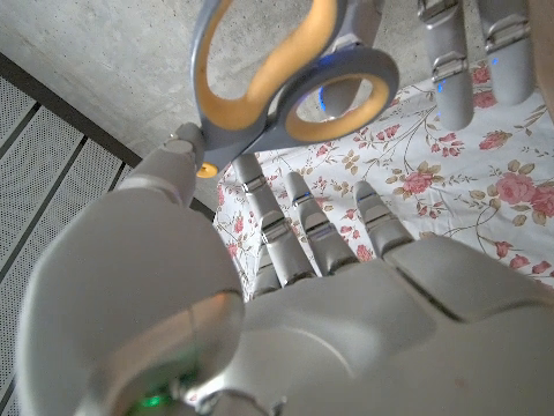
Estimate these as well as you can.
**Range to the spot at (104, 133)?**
124.6 cm

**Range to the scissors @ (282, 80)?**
9.9 cm

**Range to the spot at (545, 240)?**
42.9 cm

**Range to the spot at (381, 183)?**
64.5 cm

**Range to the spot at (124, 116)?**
114.6 cm

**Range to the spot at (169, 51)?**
86.2 cm

